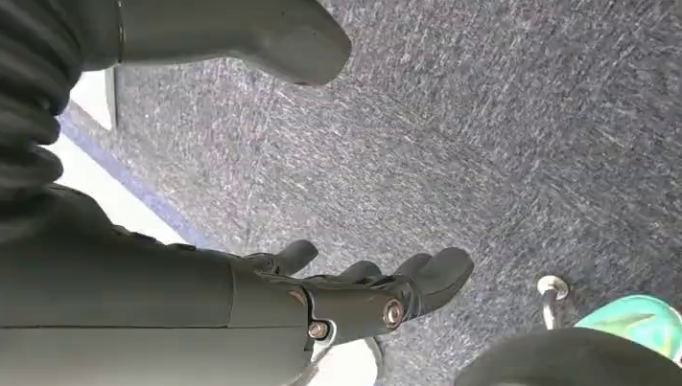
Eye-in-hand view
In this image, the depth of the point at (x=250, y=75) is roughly 76.9 centimeters.
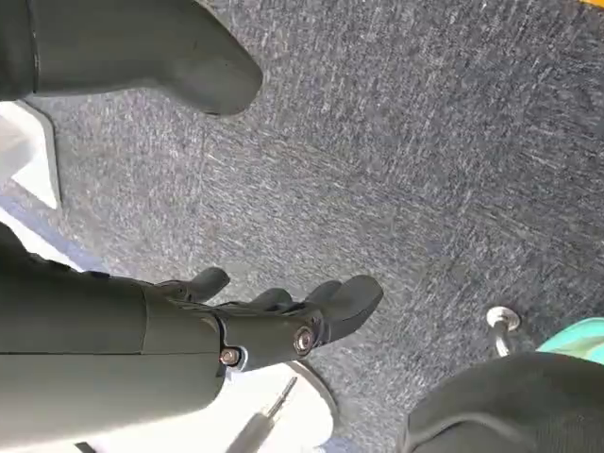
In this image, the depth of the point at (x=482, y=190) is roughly 55.9 centimeters.
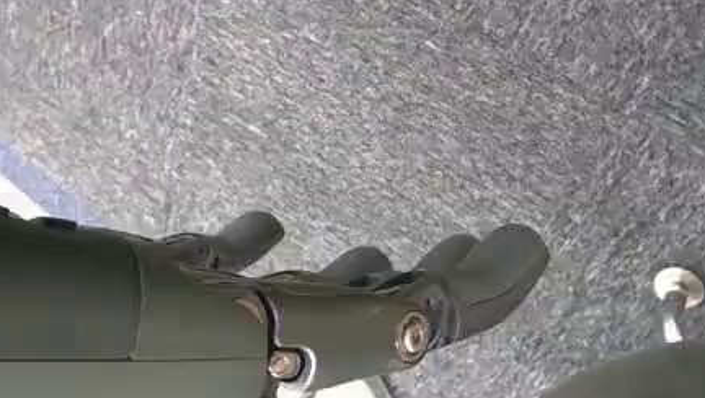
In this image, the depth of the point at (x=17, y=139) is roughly 111.6 centimeters.
